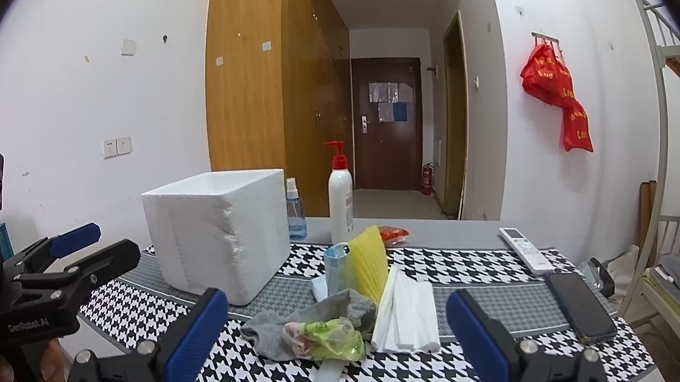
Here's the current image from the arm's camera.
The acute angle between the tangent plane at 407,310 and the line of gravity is 64°.
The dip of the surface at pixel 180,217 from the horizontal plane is 89°.
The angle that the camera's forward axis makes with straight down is 76°.
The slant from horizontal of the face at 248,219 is 90°.
